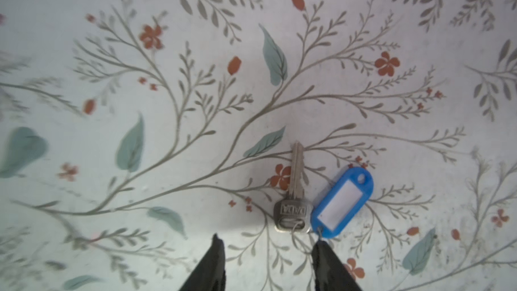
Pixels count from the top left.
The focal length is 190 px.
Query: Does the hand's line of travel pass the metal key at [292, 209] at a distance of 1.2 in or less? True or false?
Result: True
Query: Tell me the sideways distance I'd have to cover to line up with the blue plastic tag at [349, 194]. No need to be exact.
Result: It's 5 cm to the right.
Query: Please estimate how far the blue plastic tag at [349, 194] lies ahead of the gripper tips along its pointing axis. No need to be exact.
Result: 3 cm or so.
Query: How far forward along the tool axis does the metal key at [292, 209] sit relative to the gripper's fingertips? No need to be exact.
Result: 3 cm ahead.
